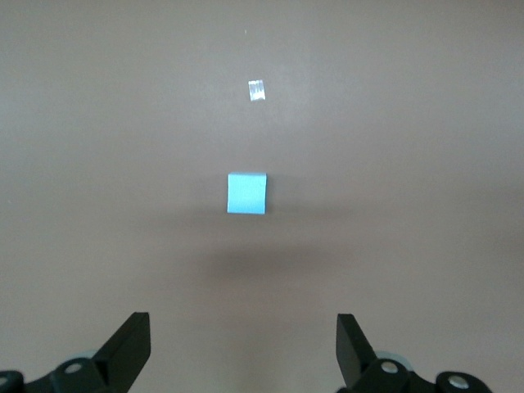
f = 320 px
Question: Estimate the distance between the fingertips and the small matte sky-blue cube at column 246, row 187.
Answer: 378 millimeters

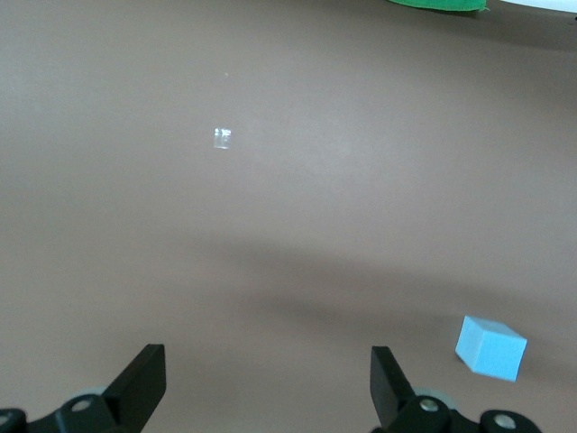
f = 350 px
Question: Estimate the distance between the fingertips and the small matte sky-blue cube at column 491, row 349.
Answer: 450 millimeters

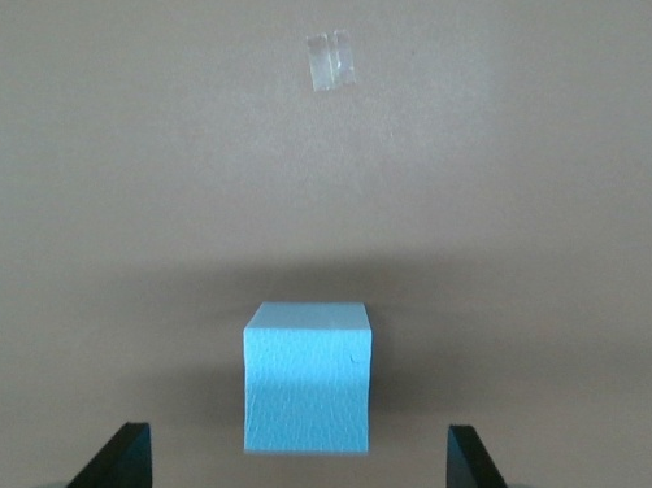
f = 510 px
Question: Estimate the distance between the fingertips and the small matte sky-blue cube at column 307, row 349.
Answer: 42 millimeters

